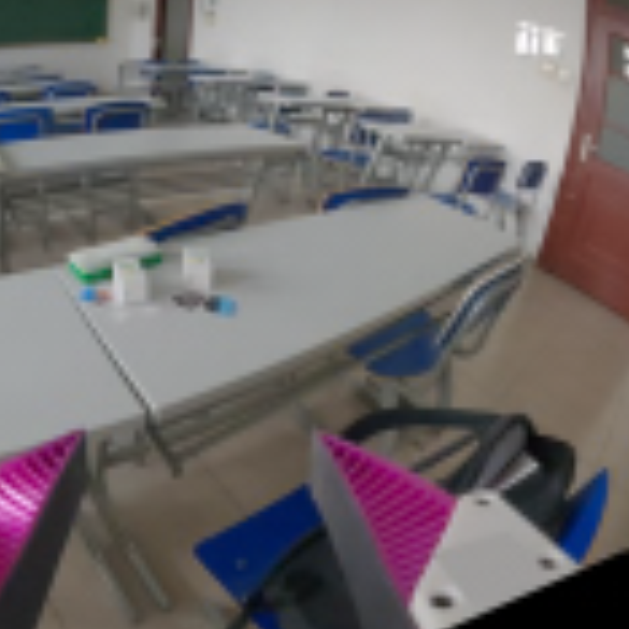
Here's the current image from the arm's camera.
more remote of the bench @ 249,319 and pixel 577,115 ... Pixel 577,115.
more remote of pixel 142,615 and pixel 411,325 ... Pixel 411,325.
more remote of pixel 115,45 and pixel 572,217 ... Pixel 115,45.
